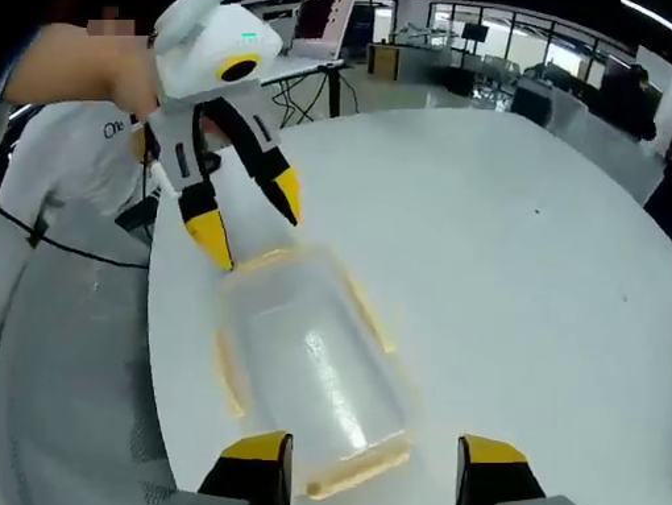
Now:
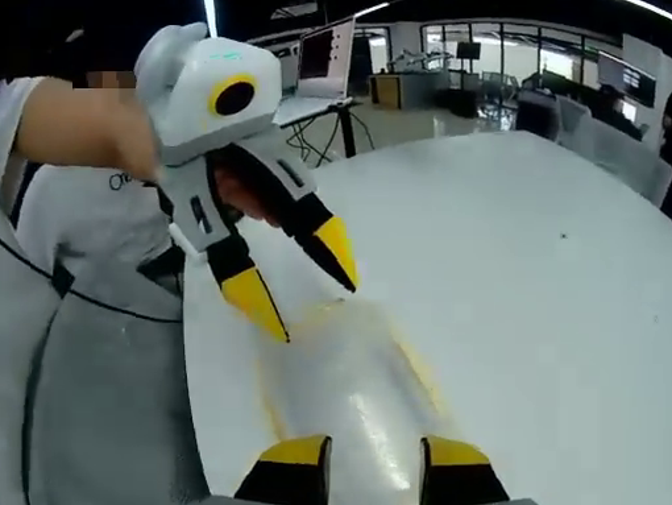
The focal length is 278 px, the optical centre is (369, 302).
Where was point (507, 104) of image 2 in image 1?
[505, 89]
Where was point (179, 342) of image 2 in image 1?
[145, 285]
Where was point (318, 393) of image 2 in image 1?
[270, 330]
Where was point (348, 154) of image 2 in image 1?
[331, 115]
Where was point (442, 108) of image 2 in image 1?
[438, 85]
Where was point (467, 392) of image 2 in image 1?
[416, 340]
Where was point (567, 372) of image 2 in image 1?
[522, 335]
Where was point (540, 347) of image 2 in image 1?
[497, 307]
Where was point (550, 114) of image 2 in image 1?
[548, 104]
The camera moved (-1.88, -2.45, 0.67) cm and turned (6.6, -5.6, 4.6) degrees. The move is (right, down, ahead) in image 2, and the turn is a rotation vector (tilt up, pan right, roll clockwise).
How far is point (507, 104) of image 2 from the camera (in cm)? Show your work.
Match in image 1: (505, 89)
Lens distortion: too large to triangulate
Depth by eye ≈ 358.8 cm
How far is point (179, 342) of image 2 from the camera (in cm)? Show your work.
Match in image 1: (145, 285)
Lens distortion: too large to triangulate
Depth by eye ≈ 32.8 cm
